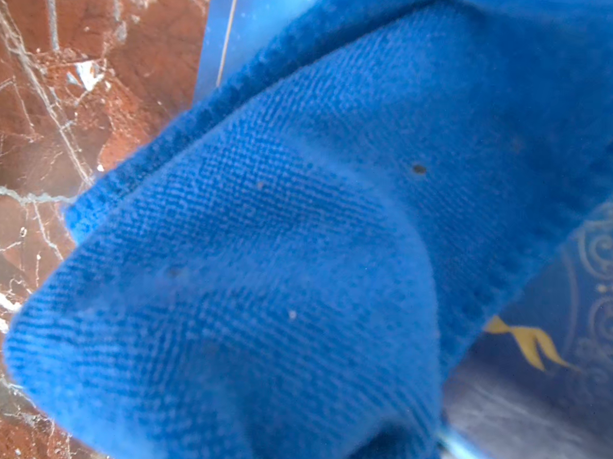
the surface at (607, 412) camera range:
9.8 centimeters
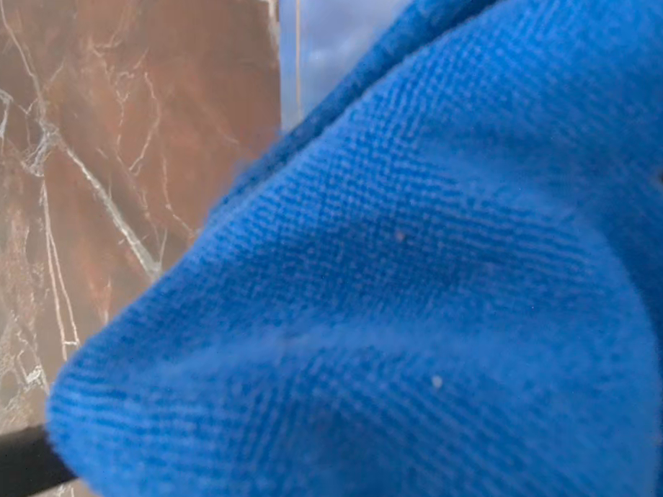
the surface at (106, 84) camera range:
19.3 centimeters
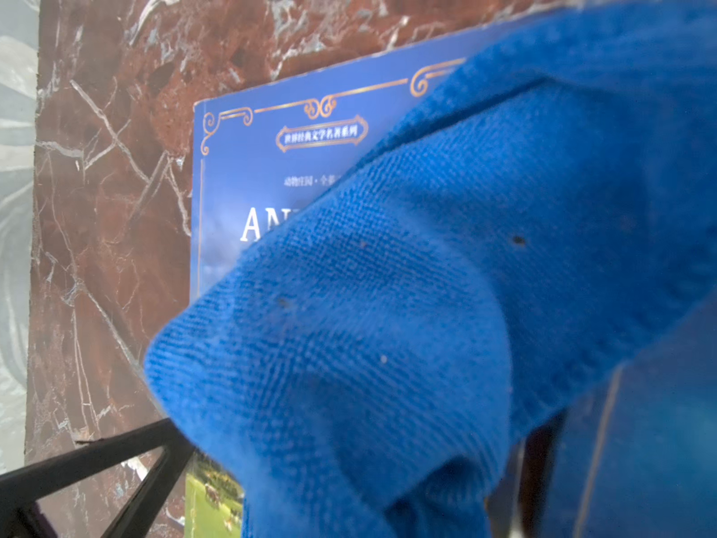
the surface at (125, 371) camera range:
21.3 centimeters
